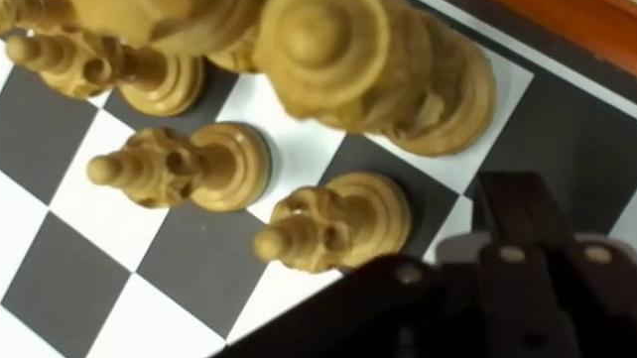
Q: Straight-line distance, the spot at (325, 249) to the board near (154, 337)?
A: roughly 10.0 cm
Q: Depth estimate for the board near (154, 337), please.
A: roughly 24.6 cm
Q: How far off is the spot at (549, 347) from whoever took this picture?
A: roughly 9.3 cm
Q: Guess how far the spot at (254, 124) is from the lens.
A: roughly 23.5 cm
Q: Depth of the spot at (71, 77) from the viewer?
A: roughly 19.4 cm
